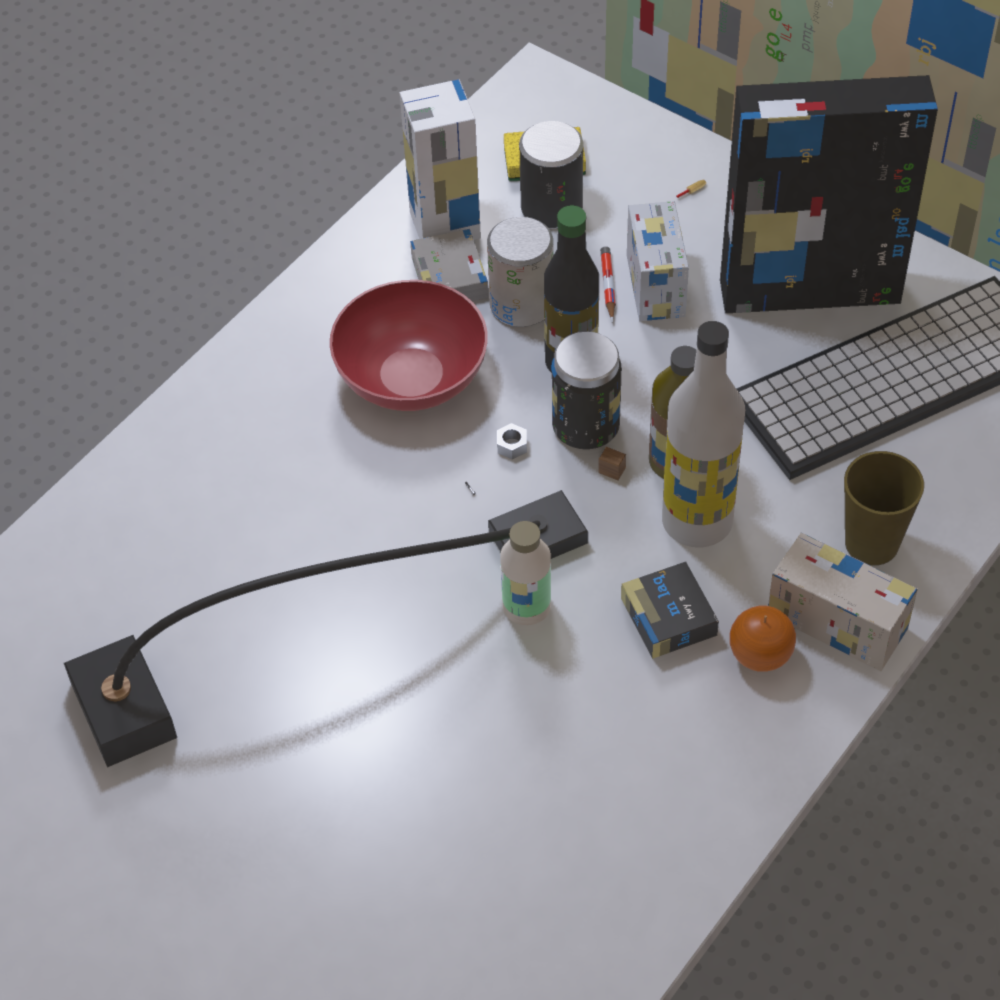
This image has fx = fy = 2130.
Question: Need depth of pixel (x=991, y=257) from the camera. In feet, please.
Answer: 9.0 feet

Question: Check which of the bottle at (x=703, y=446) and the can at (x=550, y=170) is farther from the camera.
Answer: the can

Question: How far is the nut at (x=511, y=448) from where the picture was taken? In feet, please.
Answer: 7.6 feet

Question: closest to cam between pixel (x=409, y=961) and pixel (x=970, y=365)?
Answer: pixel (x=409, y=961)

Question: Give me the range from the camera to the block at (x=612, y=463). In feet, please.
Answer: 7.5 feet

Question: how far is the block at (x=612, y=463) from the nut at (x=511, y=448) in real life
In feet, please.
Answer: 0.4 feet

